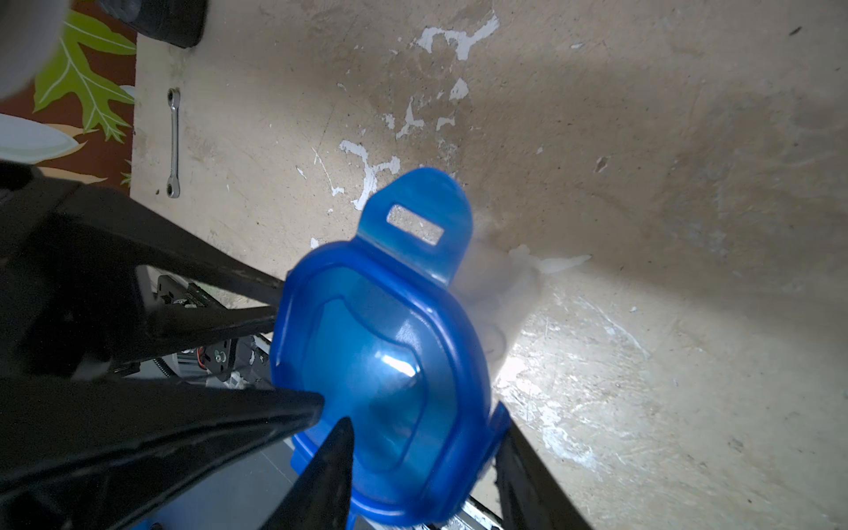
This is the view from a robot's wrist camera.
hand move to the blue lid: left: 1.4 cm, up: 3.0 cm, forward: 0.8 cm
